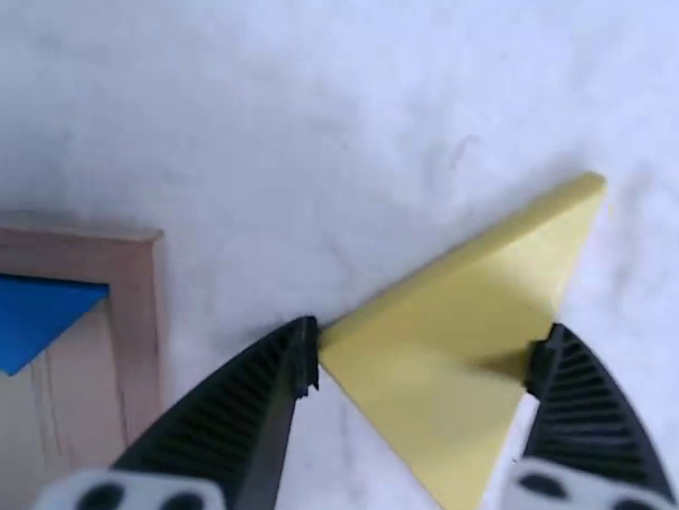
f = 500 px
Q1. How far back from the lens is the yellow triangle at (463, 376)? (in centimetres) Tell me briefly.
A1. The z-distance from the camera to the yellow triangle at (463, 376) is 11.5 centimetres.

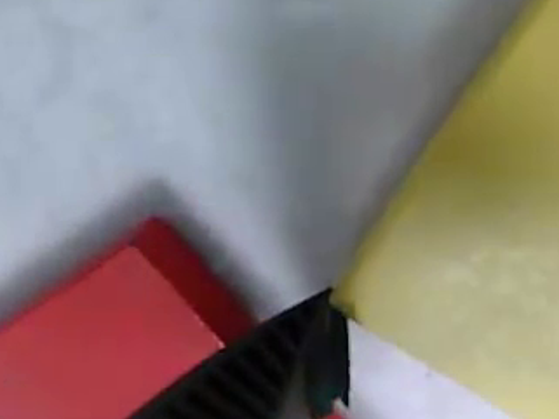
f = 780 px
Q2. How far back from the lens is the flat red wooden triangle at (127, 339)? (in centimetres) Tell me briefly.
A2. The z-distance from the camera to the flat red wooden triangle at (127, 339) is 12.9 centimetres.

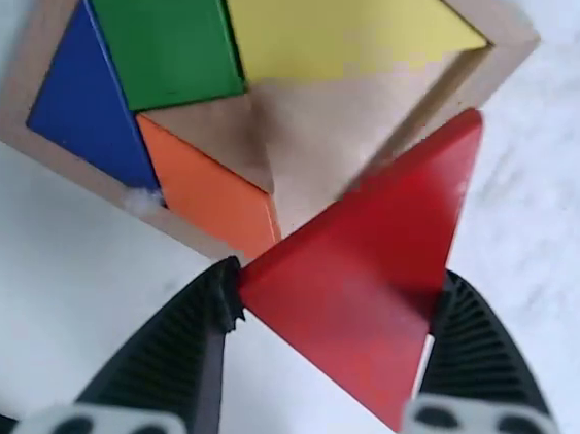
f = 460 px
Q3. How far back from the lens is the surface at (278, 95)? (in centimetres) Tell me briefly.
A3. The z-distance from the camera to the surface at (278, 95) is 14.5 centimetres.

